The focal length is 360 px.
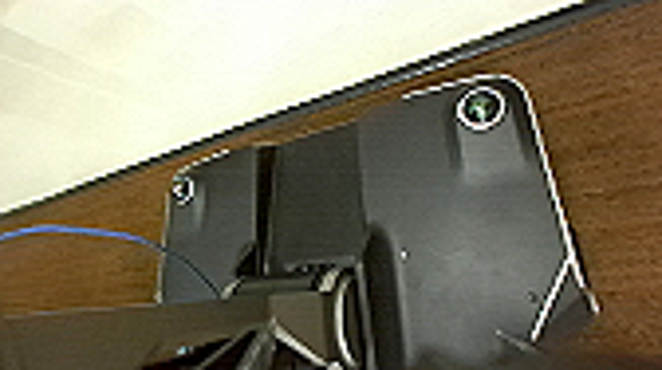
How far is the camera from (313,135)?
0.638 metres

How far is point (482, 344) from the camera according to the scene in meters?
0.402

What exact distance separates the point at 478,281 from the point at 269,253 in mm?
323

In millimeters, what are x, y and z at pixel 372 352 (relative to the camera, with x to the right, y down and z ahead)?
(50, 201, 426)

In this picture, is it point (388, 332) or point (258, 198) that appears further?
point (258, 198)

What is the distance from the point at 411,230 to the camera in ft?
1.528

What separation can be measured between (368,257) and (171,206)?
16.81 inches

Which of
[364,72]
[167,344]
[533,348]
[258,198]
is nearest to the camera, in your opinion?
[167,344]

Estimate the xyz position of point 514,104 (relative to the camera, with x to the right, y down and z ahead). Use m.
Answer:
(0.229, -0.101, 0.444)

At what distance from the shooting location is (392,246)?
0.471 m

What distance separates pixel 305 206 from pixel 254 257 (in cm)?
11.6

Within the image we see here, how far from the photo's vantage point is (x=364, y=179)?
50.8 cm

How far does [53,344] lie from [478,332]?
0.399m

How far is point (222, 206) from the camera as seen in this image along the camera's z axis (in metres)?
0.636

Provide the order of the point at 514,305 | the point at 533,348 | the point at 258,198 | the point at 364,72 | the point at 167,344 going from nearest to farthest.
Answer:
1. the point at 167,344
2. the point at 533,348
3. the point at 514,305
4. the point at 258,198
5. the point at 364,72

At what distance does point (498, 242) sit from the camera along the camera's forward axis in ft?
1.381

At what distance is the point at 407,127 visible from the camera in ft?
1.638

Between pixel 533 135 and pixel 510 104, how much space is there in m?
0.050

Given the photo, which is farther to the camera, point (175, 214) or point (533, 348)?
point (175, 214)

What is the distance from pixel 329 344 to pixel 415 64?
1.936ft

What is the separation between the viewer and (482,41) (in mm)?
683

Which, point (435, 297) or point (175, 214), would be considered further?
point (175, 214)

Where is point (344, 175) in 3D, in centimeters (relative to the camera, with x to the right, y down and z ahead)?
(2.3, -1.6, 57.0)
